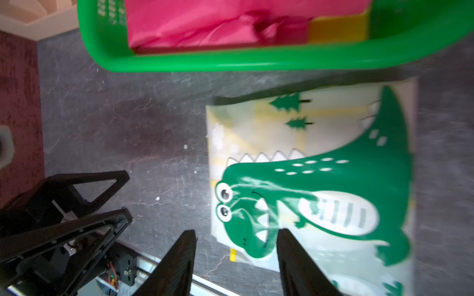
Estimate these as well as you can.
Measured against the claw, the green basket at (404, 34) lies right.
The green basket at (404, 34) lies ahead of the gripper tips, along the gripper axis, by 6.8 cm.
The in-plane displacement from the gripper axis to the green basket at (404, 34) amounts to 11.2 cm right and 10.1 cm up.
